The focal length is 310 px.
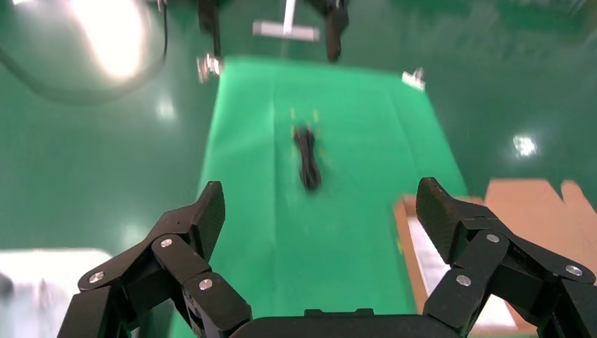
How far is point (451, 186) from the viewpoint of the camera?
1.910 ft

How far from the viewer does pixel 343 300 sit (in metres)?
0.43
